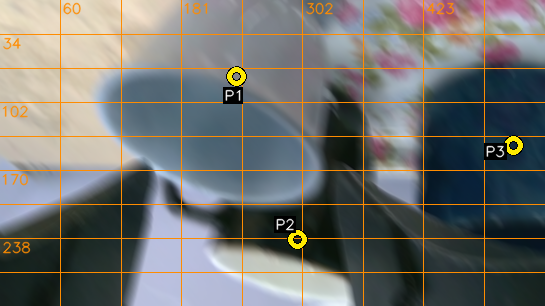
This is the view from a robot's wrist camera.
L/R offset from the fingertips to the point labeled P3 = 11.6 centimetres right
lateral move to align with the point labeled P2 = 2.4 centimetres right
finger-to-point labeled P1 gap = 4.4 centimetres
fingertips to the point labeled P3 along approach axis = 1.5 centimetres
